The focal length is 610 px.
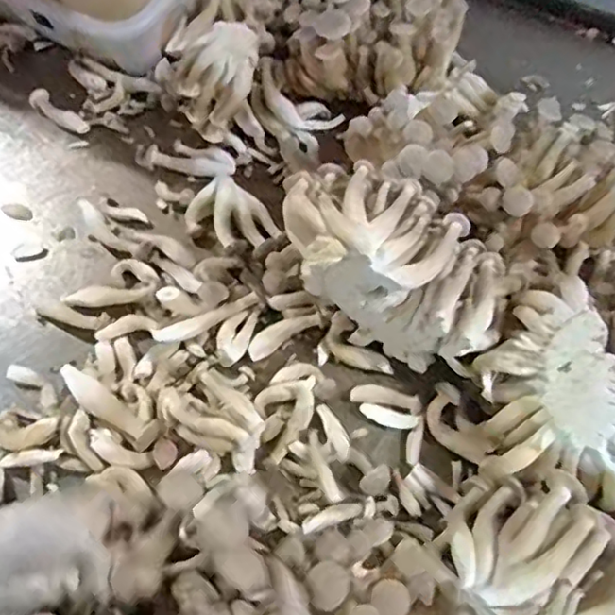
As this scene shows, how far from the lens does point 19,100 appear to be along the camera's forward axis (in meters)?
0.686

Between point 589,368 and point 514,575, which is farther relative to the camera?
point 589,368

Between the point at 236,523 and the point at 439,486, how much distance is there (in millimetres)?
227

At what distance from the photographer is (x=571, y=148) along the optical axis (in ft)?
1.764

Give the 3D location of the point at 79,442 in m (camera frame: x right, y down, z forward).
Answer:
(-0.186, 0.110, 0.498)

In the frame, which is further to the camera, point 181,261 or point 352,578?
point 181,261

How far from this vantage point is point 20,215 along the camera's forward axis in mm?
618

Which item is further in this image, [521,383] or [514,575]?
[521,383]

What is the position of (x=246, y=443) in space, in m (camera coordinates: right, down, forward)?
(-0.050, 0.111, 0.496)

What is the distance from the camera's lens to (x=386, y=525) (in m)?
0.473

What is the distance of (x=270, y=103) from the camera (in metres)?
0.644

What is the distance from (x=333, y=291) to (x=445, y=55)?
31.1 centimetres

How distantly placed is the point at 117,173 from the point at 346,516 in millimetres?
413

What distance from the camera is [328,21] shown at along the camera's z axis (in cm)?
58.0

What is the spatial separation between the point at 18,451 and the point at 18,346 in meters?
0.102

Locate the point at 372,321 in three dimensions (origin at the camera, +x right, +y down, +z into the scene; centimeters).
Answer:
(5.3, 1.2, 49.5)

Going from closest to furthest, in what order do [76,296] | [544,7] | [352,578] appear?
[352,578], [76,296], [544,7]

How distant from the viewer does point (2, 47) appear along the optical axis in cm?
71.4

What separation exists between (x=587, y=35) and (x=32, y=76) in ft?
2.156

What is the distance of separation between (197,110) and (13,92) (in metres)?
0.239

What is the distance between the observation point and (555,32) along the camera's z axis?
74.4cm

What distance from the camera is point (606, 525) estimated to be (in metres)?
0.415

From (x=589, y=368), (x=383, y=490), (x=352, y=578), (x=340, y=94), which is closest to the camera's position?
(x=352, y=578)
